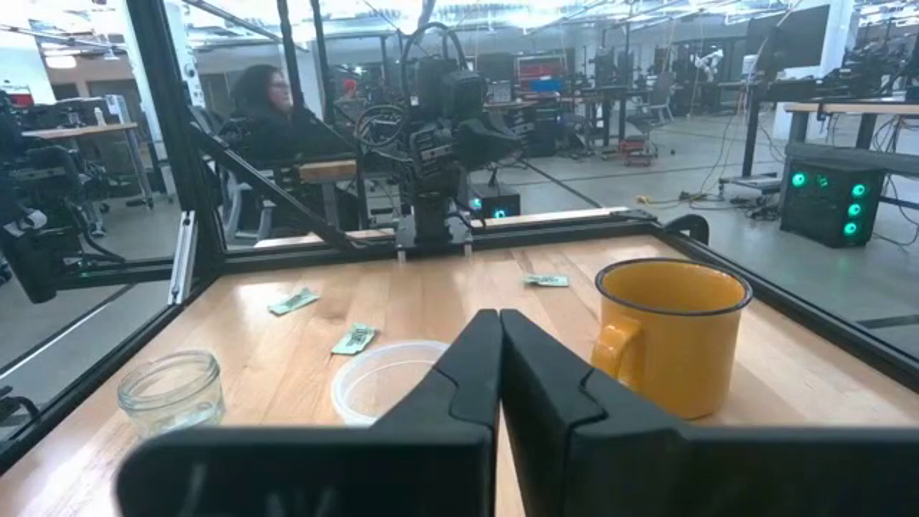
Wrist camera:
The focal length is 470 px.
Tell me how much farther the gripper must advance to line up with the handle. 19.1 centimetres
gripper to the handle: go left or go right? right
